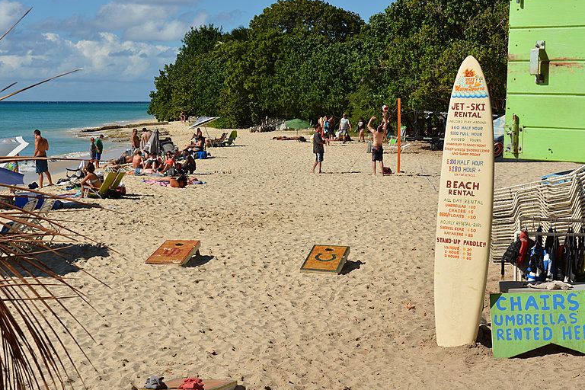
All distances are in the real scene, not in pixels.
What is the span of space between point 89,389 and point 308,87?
1594 inches

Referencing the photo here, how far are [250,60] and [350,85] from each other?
11.3m

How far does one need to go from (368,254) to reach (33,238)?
30.7 feet

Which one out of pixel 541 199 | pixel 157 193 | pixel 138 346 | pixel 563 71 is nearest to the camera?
pixel 563 71

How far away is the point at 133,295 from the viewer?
922 centimetres

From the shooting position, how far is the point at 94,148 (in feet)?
77.7

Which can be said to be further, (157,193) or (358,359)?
(157,193)

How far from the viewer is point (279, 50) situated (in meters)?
51.0

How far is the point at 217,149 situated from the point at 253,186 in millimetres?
14427

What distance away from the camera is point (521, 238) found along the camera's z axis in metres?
7.55

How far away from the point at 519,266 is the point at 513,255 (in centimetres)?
26

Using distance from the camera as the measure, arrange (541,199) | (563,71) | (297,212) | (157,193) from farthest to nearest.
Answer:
(157,193) → (297,212) → (541,199) → (563,71)

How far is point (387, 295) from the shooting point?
907cm

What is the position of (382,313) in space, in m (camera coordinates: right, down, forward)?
(1.23, 1.61, 8.39)

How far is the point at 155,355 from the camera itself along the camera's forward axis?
284 inches

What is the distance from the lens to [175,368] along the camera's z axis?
6.87 meters

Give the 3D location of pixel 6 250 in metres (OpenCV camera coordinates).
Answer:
(-0.87, 0.17, 1.90)

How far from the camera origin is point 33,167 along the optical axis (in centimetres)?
3054

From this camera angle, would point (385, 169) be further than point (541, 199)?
Yes

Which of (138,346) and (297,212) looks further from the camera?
(297,212)

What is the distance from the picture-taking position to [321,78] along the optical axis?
44.6 m

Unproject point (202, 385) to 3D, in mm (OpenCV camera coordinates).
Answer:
(-863, 1818, 5907)

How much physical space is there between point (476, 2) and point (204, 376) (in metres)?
23.1
